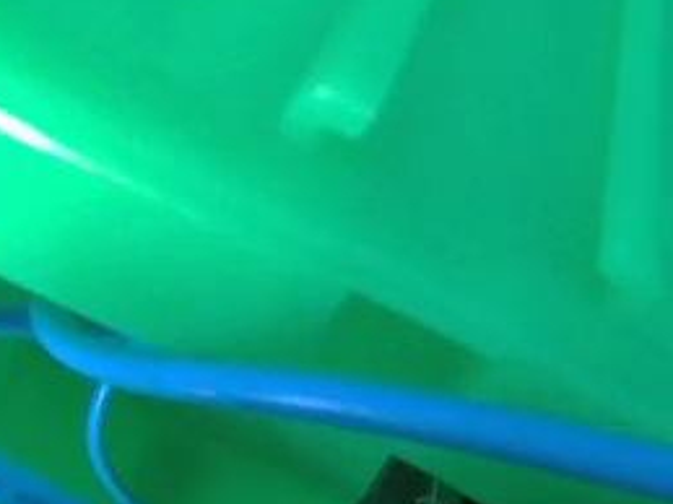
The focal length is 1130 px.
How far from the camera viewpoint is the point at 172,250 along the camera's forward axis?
0.055 metres

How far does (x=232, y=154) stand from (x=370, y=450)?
118 millimetres

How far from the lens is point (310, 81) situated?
6.3 centimetres

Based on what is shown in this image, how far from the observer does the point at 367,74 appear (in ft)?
0.210

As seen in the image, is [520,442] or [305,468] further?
[305,468]

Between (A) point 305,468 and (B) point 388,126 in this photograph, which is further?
(A) point 305,468

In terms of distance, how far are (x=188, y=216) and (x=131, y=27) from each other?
0.016m

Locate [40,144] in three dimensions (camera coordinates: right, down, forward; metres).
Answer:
(-0.013, -0.005, 0.052)

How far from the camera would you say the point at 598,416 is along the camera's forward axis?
59 mm

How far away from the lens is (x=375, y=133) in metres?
0.064

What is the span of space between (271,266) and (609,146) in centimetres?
3.0

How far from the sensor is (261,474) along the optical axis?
173mm

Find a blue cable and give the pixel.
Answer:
(632,458)

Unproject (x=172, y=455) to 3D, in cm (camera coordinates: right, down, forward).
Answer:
(-2.4, 3.0, 17.0)

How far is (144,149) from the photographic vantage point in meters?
0.053

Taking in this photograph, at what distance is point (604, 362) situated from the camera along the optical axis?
2.35 inches
